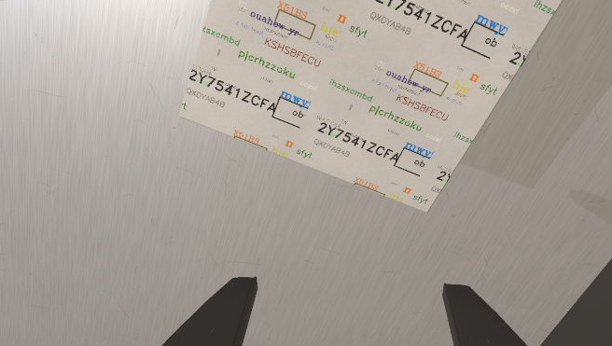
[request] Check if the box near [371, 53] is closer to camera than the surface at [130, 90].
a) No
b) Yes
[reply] b)
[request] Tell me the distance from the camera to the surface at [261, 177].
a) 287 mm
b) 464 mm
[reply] a)
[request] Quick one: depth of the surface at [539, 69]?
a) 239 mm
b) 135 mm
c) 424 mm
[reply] a)
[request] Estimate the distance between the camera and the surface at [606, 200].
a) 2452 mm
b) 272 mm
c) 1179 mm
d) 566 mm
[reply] b)
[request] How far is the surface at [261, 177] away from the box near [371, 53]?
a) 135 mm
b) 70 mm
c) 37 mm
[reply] a)
